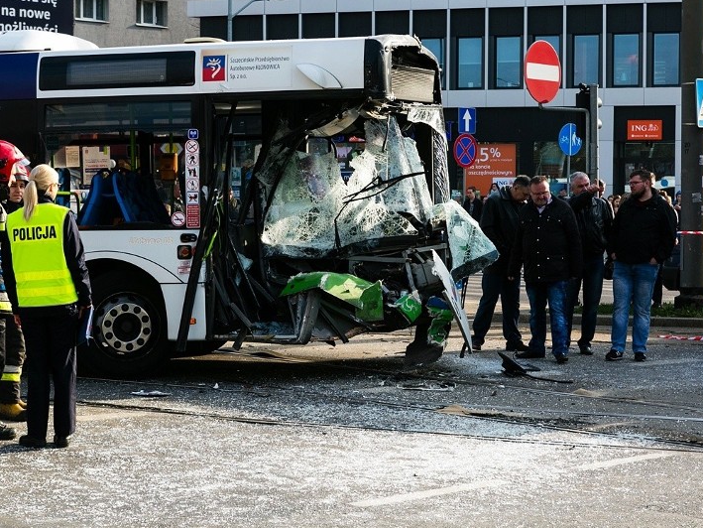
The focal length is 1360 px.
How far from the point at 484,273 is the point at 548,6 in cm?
3541

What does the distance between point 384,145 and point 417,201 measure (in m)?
0.57

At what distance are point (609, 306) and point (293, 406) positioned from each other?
8710 millimetres

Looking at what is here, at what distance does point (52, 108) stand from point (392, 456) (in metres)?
5.39

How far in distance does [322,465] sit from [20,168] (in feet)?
9.84

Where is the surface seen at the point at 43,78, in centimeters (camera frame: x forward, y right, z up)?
(1191, -270, 162)

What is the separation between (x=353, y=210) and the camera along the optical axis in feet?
38.2

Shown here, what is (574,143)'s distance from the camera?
2531 cm

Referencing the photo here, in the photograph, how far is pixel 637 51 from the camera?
47203 millimetres

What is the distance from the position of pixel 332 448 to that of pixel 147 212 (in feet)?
13.3

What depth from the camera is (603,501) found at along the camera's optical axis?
6.78m

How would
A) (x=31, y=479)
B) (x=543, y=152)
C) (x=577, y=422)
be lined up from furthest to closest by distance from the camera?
(x=543, y=152), (x=577, y=422), (x=31, y=479)

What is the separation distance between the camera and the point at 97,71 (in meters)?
11.8

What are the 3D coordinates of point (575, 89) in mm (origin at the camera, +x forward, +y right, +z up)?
(48124, 7947, 6171)

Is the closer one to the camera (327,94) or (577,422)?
(577,422)

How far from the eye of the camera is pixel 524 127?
47.5 m

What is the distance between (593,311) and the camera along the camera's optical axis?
13.8m

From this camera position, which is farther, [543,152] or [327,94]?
[543,152]

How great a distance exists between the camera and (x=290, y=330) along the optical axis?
1153 cm

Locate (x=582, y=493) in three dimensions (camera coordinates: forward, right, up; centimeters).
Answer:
(698, 119, -118)

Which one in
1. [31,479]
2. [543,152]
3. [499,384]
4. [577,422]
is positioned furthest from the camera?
[543,152]

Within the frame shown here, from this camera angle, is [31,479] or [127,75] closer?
[31,479]

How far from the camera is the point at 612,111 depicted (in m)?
47.2
